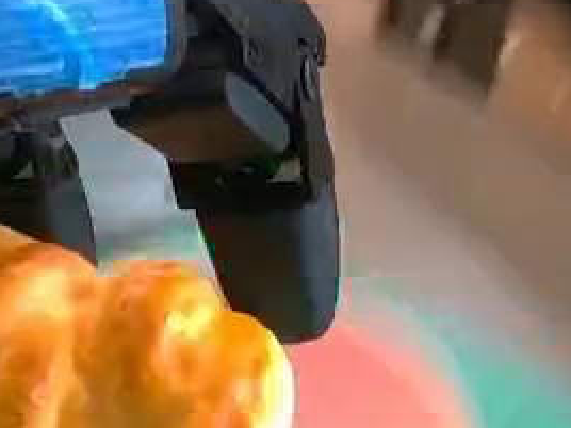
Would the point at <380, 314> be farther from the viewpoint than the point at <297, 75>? yes
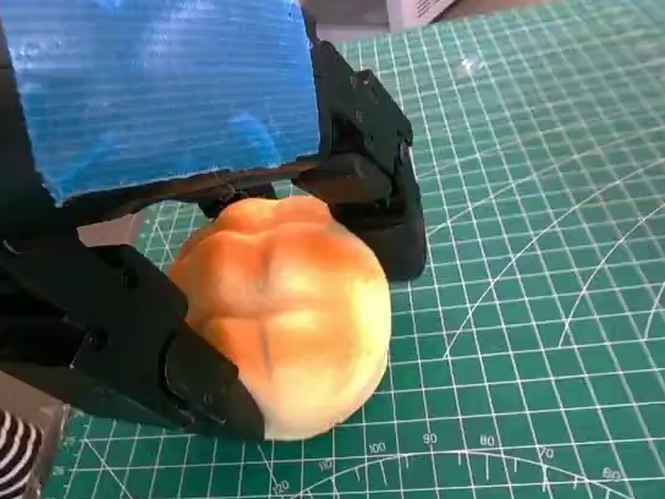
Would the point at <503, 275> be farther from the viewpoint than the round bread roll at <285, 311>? yes
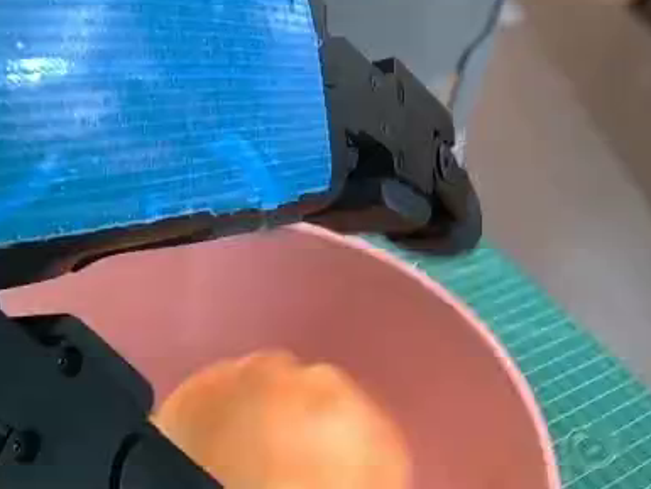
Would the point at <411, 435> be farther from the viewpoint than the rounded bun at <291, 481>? yes
